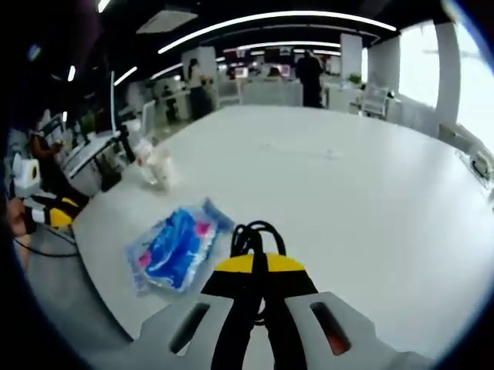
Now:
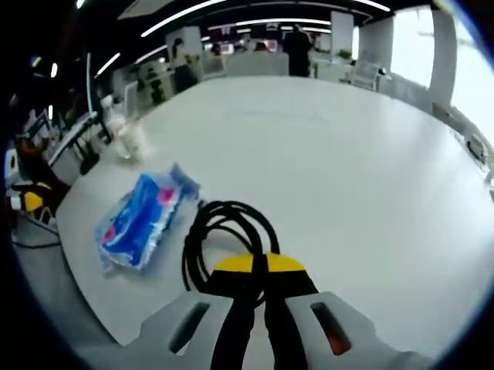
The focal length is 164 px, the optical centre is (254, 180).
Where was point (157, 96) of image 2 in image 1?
[172, 115]
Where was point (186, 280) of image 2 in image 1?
hidden
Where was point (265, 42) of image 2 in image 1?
[279, 66]
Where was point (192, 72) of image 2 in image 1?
[207, 93]
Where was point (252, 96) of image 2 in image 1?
[270, 130]
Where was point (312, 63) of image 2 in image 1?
[324, 88]
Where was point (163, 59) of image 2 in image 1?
[178, 77]
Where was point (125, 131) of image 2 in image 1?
[155, 161]
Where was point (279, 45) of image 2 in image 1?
[291, 70]
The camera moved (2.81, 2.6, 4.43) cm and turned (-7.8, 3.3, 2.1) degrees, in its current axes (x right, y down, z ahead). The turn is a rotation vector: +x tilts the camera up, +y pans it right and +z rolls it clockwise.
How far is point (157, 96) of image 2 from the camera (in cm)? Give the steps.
In image 1: (172, 115)
Lens distortion: too large to triangulate
Depth ~ 336.1 cm
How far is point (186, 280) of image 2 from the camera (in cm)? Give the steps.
In image 1: hidden, so can't triangulate
Depth ~ 14.0 cm
